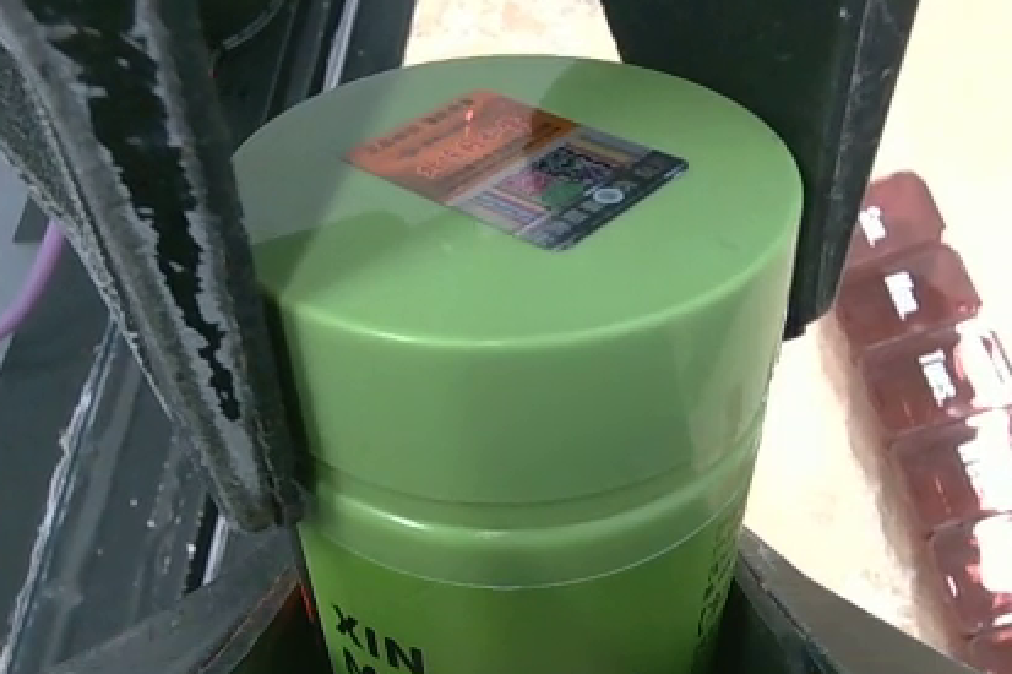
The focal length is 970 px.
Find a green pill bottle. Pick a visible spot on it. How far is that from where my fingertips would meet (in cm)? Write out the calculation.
Where the fingertips would meet: at (522, 523), depth: about 14.9 cm
Green pill bottle: at (525, 258), depth: about 7.1 cm
Forward = object depth - fingertip depth = 7.1 - 14.9 = -7.8 cm
Right of the fingertips: about 0.1 cm
Down from the fingertips: about -2.9 cm
Total distance = sqrt(forward^2 + right^2 + down^2) = sqrt((-7.8)^2 + 0.1^2 + (-2.9)^2) = 8.3 cm
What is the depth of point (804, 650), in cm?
8.8
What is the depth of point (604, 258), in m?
0.070
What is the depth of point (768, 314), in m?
0.076
